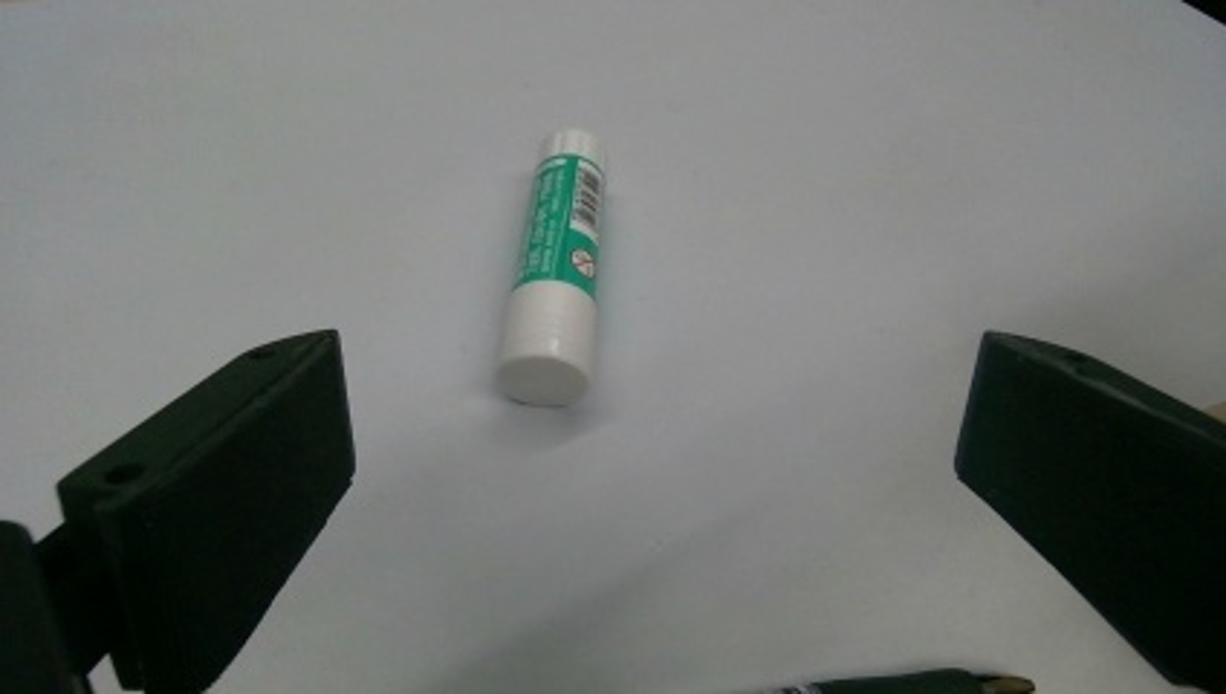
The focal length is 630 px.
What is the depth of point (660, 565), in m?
0.16
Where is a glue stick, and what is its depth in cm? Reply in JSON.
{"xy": [547, 354], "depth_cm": 16.2}
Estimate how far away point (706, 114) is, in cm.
27.3
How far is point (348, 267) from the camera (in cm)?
19.7
